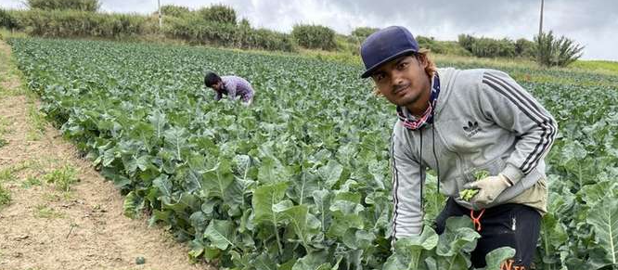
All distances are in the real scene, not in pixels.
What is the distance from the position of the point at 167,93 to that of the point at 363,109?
3.47m

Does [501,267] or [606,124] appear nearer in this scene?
[501,267]

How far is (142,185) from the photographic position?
488 centimetres

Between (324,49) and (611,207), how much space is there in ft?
158

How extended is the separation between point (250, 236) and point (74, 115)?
4.76 metres

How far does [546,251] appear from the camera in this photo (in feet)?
8.25

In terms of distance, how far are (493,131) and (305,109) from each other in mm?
5580

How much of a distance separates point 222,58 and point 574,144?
22299mm

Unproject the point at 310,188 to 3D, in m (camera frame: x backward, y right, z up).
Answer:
(-3.00, 0.01, -0.32)

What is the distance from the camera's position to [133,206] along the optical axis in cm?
474

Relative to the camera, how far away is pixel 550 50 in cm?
4518

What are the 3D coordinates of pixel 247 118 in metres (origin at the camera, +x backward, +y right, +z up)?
(-5.76, -0.69, 0.19)

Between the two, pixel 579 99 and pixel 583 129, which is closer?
pixel 583 129

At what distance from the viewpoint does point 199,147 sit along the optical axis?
436 centimetres

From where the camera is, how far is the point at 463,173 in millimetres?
2289

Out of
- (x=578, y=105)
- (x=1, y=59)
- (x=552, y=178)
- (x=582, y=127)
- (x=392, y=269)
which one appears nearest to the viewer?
(x=392, y=269)

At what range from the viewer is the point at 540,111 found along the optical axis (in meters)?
2.10

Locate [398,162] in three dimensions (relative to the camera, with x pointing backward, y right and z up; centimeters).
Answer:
(-251, 44, -14)

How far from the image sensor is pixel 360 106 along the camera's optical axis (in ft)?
28.0

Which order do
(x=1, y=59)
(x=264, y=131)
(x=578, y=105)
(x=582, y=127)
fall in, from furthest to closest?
(x=1, y=59) > (x=578, y=105) > (x=582, y=127) > (x=264, y=131)

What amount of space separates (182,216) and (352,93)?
24.9 ft

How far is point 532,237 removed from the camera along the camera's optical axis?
2.23 meters

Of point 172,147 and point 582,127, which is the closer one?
point 172,147
